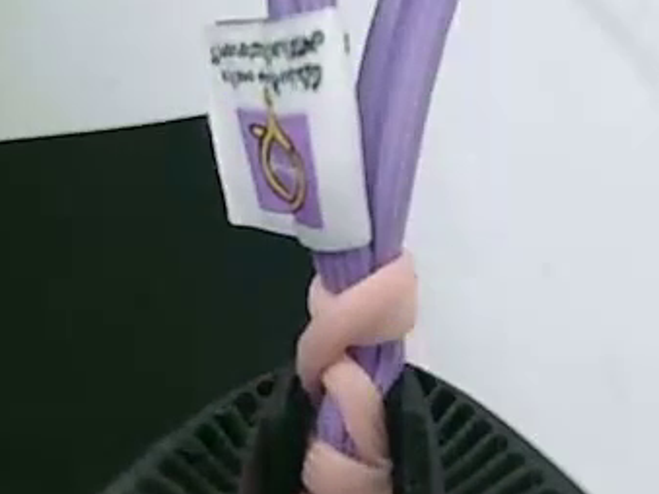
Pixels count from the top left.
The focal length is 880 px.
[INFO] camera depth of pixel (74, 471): 37.1 centimeters
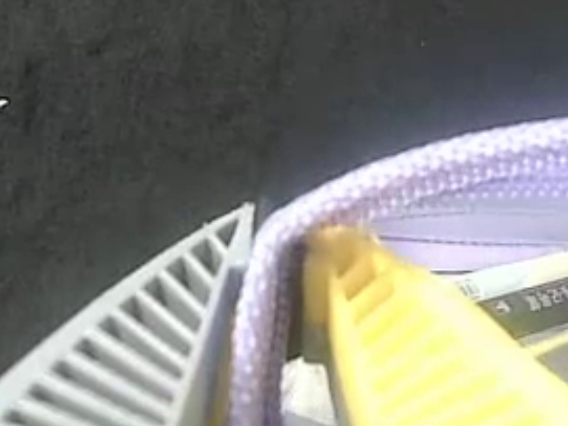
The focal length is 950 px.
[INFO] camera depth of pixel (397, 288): 11.6 centimeters
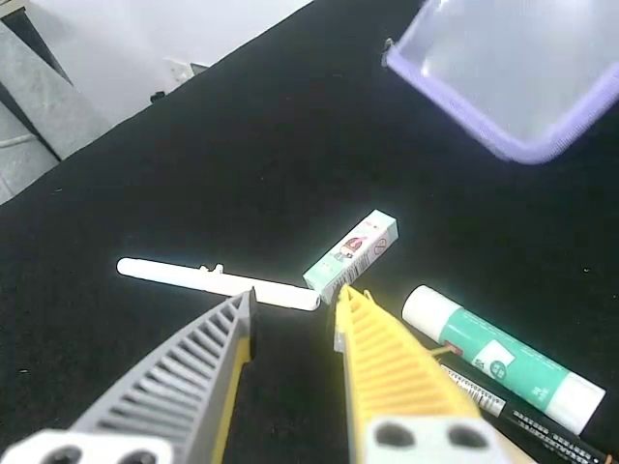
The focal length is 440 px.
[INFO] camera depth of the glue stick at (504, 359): 18.6 centimeters
